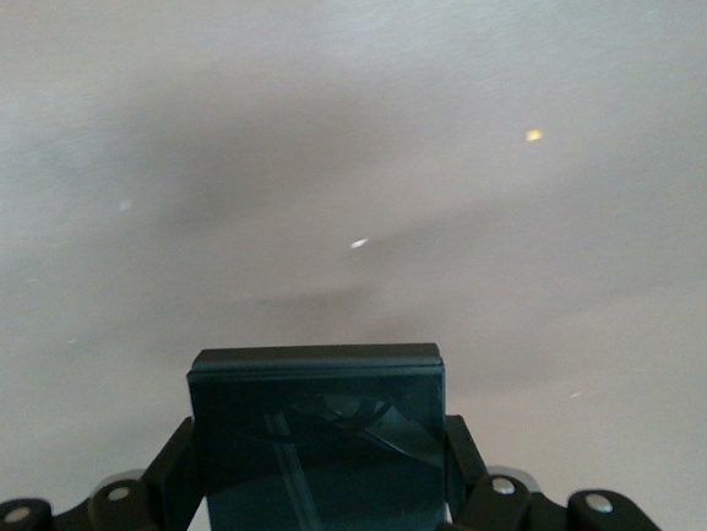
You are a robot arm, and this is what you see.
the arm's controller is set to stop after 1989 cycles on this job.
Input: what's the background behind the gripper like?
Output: a plain pale greyish surface with soft shadows
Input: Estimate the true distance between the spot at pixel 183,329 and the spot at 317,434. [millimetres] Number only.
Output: 112
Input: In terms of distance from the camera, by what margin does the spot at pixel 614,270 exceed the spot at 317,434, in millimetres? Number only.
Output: 80
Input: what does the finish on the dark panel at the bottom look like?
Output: glossy with faint reflections
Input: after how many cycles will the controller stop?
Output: 1989 cycles
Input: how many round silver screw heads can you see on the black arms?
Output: there are four of them.
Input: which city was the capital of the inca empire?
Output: the capital of the inca empire was cusco.
